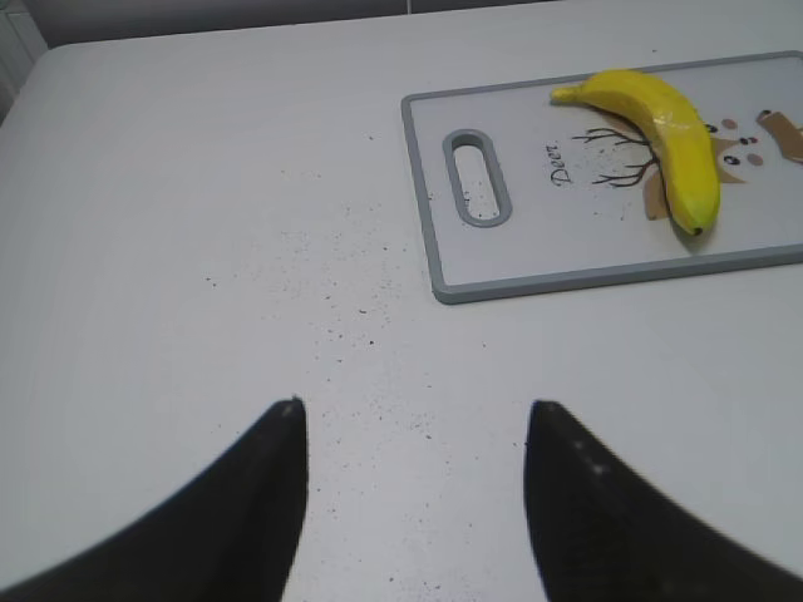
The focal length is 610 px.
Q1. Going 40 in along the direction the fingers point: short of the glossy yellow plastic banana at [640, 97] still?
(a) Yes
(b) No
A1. b

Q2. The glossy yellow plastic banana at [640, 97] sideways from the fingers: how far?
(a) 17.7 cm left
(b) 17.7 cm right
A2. b

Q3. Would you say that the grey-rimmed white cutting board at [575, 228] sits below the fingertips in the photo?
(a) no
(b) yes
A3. a

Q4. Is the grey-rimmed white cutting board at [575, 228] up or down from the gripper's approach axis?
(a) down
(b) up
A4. a

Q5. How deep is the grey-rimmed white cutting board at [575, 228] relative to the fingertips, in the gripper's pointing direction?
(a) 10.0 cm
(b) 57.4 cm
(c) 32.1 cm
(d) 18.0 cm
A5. c

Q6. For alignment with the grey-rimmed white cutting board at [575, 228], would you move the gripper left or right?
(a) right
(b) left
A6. a

